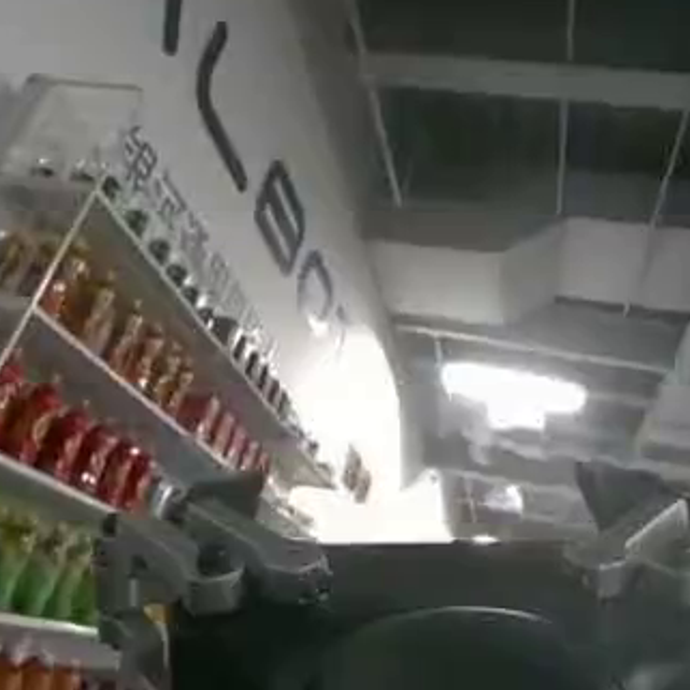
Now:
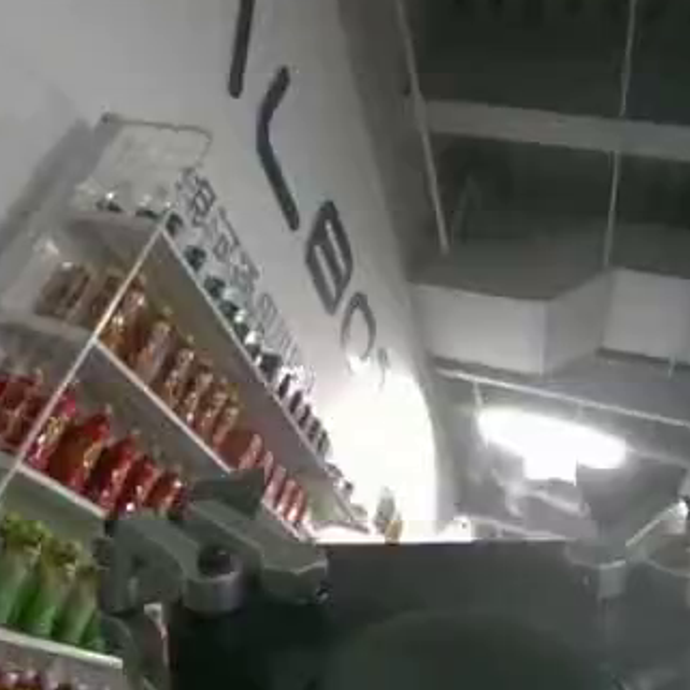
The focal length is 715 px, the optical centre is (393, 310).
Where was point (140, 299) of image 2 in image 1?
[81, 266]
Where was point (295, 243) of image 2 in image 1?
[244, 204]
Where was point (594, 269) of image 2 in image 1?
[547, 219]
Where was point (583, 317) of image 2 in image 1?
[538, 266]
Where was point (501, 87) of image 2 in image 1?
[447, 36]
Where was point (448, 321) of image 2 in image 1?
[405, 276]
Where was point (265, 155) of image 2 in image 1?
[207, 114]
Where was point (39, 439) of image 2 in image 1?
out of view
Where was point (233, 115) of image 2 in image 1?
[169, 73]
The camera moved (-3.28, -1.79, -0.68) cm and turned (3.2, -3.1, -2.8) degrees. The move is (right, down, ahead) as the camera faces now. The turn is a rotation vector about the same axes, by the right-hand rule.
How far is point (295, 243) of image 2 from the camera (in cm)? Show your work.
Match in image 1: (244, 204)
Lens distortion: small
Corrected for the turn = (244, 204) rotated by (-3.2, 3.1, 2.8) degrees = (289, 239)
Parallax in x = 289 - 295 = -6 px, too small to triangulate
Depth ≈ 343.7 cm
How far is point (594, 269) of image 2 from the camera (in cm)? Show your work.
Match in image 1: (547, 219)
Lens distortion: small
Corrected for the turn = (547, 219) rotated by (-3.2, 3.1, 2.8) degrees = (590, 267)
Parallax in x = 590 - 594 = -4 px, too small to triangulate
Depth ≈ 501.6 cm
